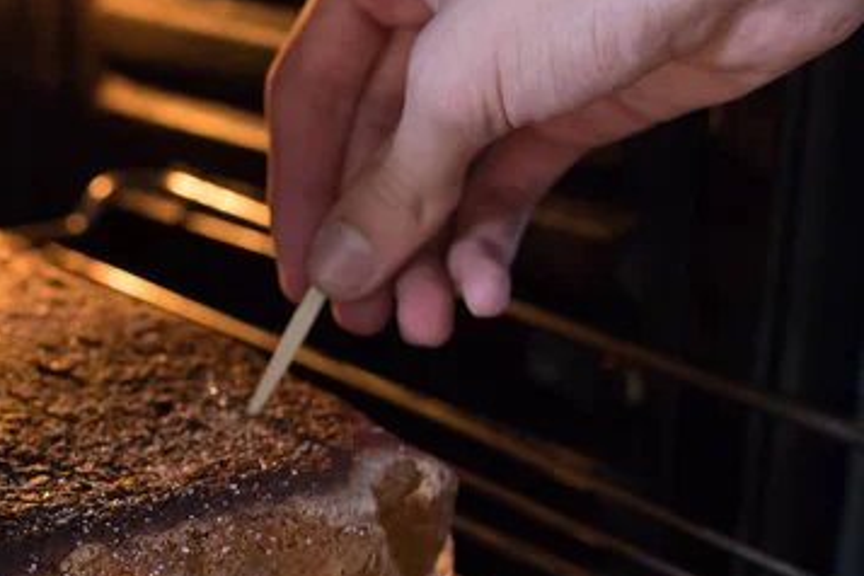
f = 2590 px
Operator: How far is the wooden toothpick located at (286, 347) from me, looking through this camera (centimetres)? Answer in JSON.
Robot: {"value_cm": 66.6}
Operator: Using depth, how far is the wooden toothpick located at (286, 347) from the spot at (332, 15) (centimetres)? Answer in JSON.
Robot: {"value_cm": 9.5}
Operator: I'd like the distance from the camera to the spot at (332, 15). Report lengths in centimetres. Answer in JSON.
Robot: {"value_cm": 69.3}
Operator: Along the viewing direction, how far away is the spot at (695, 202) (centimetres)? Answer in JSON.
Robot: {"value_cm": 67.1}
Operator: Checking: how far is the spot at (828, 274) from my camera right now (centimetres)? Answer in JSON.
Robot: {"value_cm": 65.2}
Operator: What distance separates the spot at (828, 274) from the spot at (811, 332) (centimetres)? Answer in JSON.
Robot: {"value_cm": 1.6}
Operator: depth of the spot at (811, 332)
Report lengths in centimetres. Answer in JSON.
Robot: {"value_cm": 65.8}
